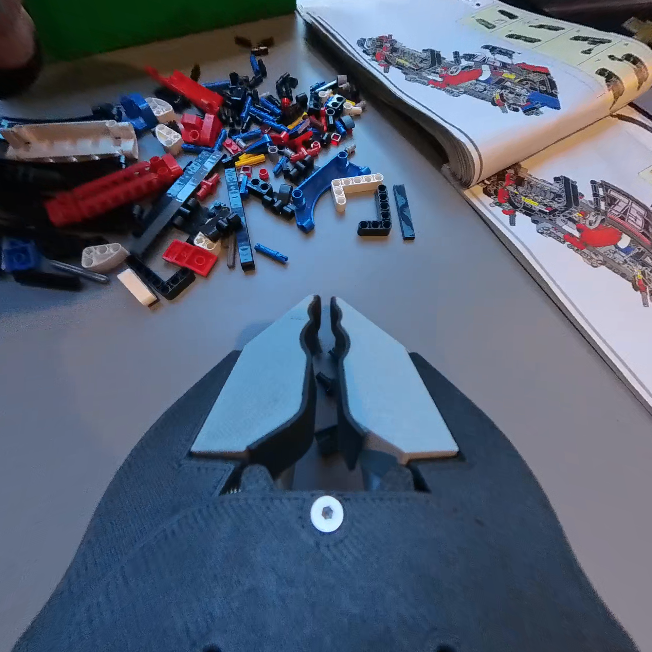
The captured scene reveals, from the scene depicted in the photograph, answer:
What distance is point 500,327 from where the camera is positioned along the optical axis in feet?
0.574

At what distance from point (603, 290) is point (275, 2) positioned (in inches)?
14.94

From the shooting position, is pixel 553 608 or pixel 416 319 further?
pixel 416 319

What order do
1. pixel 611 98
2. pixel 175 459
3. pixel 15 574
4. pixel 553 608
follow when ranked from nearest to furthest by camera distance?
pixel 553 608 < pixel 175 459 < pixel 15 574 < pixel 611 98

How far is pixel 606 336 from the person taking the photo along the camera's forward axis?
0.565ft

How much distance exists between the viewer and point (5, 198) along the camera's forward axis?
0.186 metres

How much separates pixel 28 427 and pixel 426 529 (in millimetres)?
206

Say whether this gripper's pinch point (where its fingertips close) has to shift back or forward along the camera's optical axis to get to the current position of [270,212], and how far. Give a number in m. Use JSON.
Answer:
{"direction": "forward", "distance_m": 0.047}

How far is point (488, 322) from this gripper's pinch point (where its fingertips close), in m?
0.108

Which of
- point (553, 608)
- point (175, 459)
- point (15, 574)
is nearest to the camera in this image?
point (553, 608)

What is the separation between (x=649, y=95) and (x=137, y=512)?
0.463 m

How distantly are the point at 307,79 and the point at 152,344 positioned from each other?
0.262 meters

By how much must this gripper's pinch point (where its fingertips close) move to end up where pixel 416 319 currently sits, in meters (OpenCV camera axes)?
(0.059, 0.010, 0.023)

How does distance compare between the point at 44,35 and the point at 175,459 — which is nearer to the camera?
the point at 175,459

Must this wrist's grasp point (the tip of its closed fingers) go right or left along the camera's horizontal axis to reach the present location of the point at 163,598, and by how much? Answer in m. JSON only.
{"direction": "left", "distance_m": 0.024}

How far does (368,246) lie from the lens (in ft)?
0.631

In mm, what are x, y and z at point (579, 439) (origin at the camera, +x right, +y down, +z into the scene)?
(143, 64, 154)

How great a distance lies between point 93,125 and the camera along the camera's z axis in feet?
0.662

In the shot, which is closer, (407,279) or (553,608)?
(553,608)

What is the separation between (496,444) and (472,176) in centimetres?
19.3

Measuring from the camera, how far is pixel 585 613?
1.65 inches

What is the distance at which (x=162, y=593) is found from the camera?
1.60 inches

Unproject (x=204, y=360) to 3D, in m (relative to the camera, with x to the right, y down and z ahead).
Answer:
(-0.072, 0.021, 0.163)

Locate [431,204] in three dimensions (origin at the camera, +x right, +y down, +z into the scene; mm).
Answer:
(80, -91, 206)

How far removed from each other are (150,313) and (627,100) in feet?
1.303

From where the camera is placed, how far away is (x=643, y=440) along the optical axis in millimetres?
155

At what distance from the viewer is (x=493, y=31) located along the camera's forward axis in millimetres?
250
